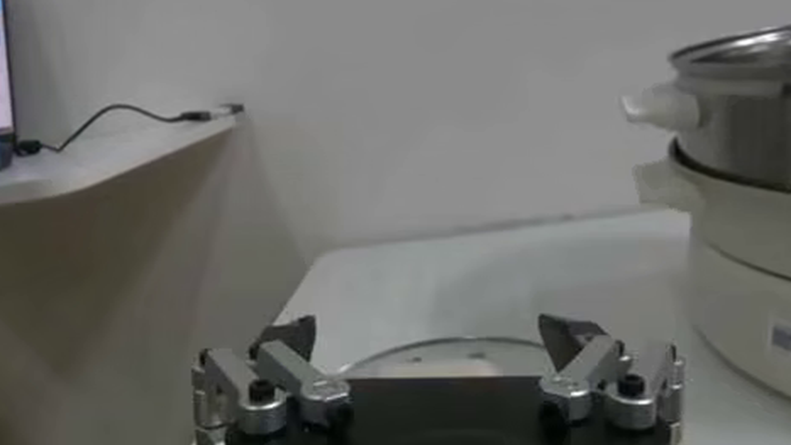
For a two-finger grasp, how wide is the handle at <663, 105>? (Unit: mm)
Just about 48 mm.

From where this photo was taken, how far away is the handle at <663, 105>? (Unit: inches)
That's 15 in.

